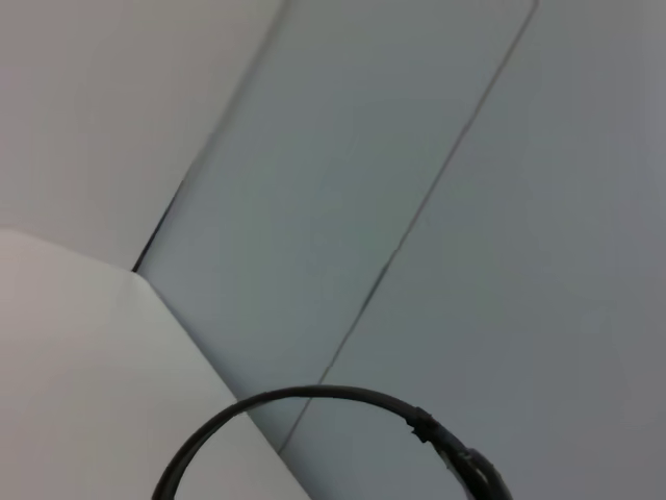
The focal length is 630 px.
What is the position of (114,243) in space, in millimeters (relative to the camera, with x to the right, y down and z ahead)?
(-293, -11, 827)

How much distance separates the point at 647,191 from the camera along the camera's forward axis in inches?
16.85

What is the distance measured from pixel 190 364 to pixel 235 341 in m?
0.052

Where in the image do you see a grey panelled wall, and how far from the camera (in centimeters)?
(437, 155), 56.8 centimeters

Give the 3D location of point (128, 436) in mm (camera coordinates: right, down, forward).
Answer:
(-155, 136, 467)

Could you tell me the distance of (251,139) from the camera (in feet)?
2.542

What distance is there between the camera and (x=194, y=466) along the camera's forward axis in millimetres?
480

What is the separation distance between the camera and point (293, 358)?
0.613 metres

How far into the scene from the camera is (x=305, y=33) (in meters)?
0.764

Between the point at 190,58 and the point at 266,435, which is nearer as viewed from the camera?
the point at 266,435

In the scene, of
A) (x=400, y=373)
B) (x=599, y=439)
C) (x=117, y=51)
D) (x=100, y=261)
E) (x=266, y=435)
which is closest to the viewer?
(x=599, y=439)

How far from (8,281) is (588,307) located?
0.516 m

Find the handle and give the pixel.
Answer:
[313,394]

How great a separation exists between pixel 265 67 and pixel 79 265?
334 millimetres

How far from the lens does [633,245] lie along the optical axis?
42.2 centimetres

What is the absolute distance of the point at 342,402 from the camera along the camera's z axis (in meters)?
0.554

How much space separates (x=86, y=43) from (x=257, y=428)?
462 millimetres

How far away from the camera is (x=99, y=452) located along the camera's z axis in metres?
0.430

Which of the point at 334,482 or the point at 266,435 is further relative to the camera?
the point at 266,435
